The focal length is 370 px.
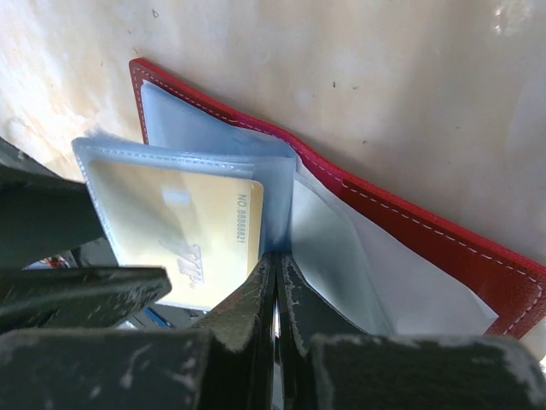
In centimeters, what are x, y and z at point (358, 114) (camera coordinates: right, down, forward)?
(2.3, -2.4, 9.7)

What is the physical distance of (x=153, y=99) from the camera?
0.141 meters

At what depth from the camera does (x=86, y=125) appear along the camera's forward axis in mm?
211

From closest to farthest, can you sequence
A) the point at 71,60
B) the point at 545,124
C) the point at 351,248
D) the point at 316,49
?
the point at 545,124 < the point at 316,49 < the point at 351,248 < the point at 71,60

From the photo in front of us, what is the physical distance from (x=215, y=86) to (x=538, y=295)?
112 millimetres

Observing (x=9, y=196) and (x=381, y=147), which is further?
(x=9, y=196)

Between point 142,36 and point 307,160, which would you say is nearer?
point 307,160

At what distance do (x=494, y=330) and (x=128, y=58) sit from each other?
16.2 centimetres

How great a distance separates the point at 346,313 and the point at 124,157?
0.294ft

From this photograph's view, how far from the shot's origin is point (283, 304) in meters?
0.090

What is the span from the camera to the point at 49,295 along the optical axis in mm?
98

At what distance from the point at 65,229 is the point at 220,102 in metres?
0.074

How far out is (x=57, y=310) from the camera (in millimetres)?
103

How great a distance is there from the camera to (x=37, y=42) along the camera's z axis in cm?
19.7

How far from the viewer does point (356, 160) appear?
10.4 centimetres

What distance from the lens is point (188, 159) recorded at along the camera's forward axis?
112 millimetres

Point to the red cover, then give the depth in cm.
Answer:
(455, 248), 9.5 cm

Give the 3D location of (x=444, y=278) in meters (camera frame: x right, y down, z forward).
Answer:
(0.049, 0.021, 0.102)
